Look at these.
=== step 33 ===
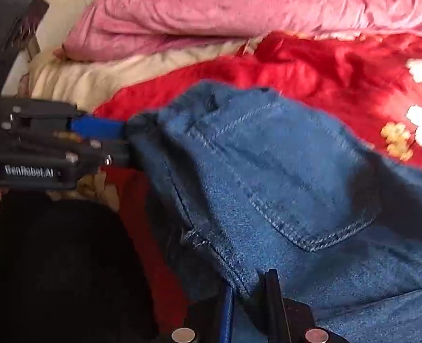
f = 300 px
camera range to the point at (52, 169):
5.7 inches
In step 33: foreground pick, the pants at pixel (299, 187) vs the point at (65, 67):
the pants at pixel (299, 187)
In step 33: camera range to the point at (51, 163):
5.6 inches
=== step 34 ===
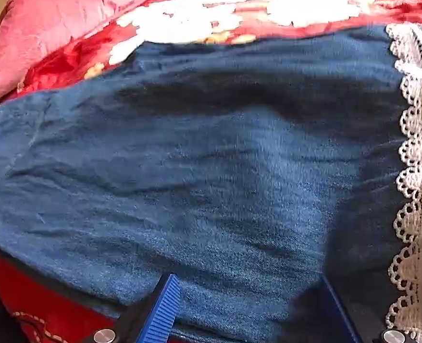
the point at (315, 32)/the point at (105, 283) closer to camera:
the point at (105, 283)
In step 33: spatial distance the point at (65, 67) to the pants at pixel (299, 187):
24.4 inches
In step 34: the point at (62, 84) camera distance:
15.4 inches
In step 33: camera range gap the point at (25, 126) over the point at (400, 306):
3.5 inches
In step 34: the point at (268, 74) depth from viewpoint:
6.3 inches
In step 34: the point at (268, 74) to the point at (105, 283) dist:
5.6 inches
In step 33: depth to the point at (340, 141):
7.5 inches
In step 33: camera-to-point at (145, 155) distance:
6.7 inches
